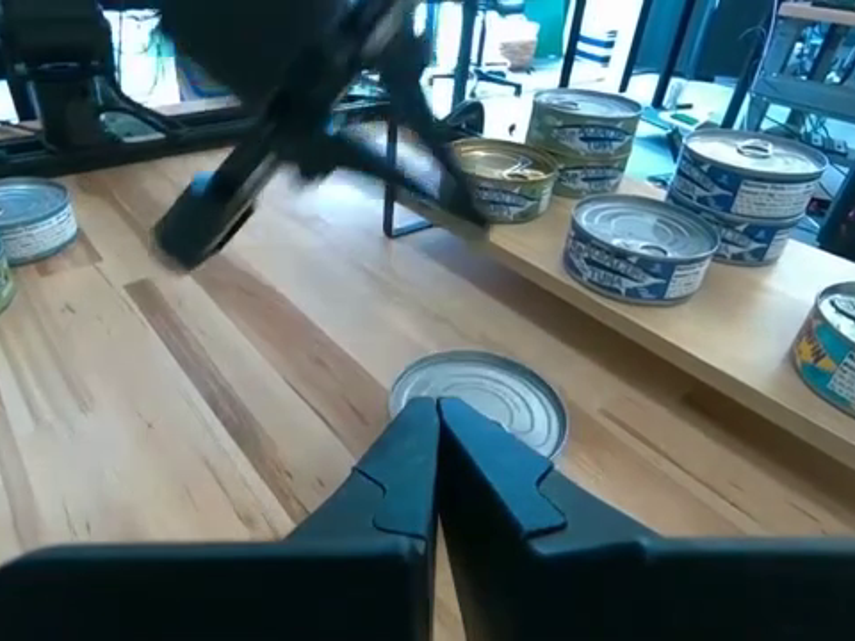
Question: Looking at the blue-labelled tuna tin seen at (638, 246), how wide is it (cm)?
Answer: 7.7 cm

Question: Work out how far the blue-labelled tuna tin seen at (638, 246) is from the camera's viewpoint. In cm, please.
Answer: 33.1 cm

